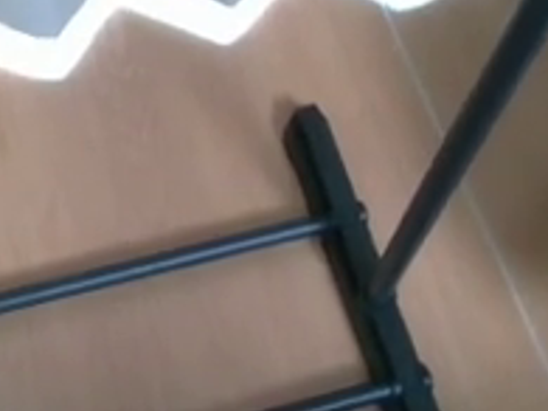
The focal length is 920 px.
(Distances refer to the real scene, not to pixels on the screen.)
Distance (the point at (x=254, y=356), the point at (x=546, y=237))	12.2 in
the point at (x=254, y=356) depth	32.5 in
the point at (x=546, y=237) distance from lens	36.1 in
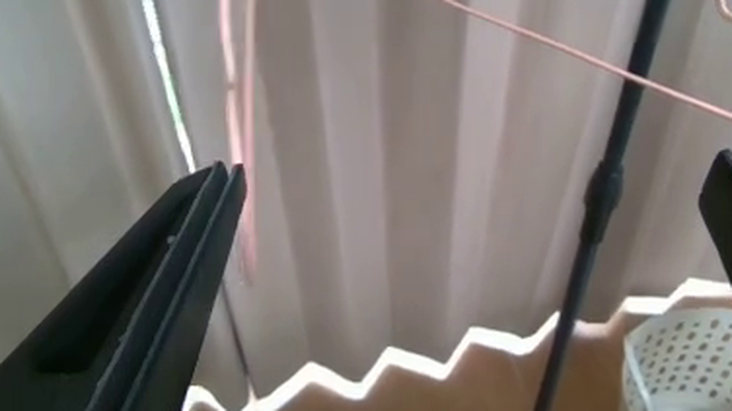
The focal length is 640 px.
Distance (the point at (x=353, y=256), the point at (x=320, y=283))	3.4 in
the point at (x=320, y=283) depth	47.6 in
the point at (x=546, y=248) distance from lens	49.8 in
